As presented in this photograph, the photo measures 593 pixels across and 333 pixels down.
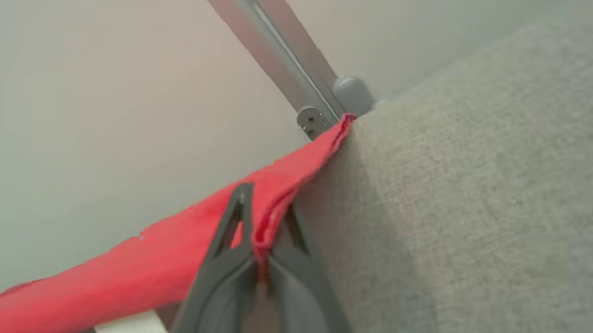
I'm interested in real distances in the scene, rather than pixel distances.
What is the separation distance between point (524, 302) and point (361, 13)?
44.5 centimetres

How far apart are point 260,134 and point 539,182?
0.479m

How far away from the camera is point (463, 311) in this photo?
124 millimetres

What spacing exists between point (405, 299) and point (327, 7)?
0.429 meters

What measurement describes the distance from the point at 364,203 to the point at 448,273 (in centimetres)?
5.3

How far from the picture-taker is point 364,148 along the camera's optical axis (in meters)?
0.217

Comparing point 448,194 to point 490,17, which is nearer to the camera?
point 448,194

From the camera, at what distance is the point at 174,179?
0.645 metres

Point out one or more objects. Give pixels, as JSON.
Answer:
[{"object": "garment", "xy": [62, 301]}]

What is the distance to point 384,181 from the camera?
0.610 feet

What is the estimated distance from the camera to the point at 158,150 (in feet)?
2.008

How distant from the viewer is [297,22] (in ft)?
1.668

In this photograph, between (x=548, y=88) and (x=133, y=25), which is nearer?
(x=548, y=88)

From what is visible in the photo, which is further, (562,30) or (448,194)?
(562,30)

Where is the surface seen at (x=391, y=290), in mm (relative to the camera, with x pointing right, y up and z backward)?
(31, -41, -142)

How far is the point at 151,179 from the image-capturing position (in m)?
0.646

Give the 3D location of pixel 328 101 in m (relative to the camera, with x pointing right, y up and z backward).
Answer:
(0.043, 0.089, -0.574)

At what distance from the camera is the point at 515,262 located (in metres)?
0.126
